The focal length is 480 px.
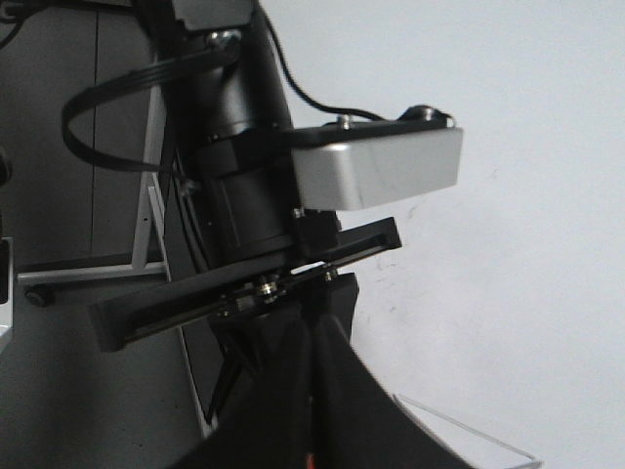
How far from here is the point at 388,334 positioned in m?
0.364

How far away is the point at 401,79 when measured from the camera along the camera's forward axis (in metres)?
0.479

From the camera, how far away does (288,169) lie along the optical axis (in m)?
0.201

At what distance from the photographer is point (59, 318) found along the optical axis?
1.273 metres

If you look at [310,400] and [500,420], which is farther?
[500,420]

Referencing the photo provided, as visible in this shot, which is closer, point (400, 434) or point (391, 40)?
point (400, 434)

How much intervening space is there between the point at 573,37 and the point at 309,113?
25.5 cm

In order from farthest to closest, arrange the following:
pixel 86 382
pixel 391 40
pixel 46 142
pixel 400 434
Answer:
1. pixel 86 382
2. pixel 46 142
3. pixel 391 40
4. pixel 400 434

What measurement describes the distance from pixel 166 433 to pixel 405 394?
97.2 centimetres

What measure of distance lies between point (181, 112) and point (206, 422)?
66.4cm

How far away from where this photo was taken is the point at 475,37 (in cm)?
46.3

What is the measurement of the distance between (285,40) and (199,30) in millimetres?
420

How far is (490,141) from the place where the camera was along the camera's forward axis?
1.324ft

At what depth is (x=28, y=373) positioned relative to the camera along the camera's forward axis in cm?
115.1

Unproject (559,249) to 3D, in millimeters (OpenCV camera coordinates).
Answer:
(172, 18, 341)

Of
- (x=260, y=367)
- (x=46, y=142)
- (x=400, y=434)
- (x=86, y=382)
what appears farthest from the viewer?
(x=86, y=382)

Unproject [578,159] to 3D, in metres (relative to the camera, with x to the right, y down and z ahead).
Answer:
(0.198, -0.049, 0.365)

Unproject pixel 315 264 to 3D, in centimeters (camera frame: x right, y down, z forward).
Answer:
(0.0, 2.1, 25.0)

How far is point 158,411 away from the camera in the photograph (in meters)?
1.167

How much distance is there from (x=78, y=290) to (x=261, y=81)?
133.1 cm

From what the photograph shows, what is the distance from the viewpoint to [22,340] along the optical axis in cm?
120.6

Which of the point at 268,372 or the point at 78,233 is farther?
the point at 78,233

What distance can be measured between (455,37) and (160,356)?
43.46 inches
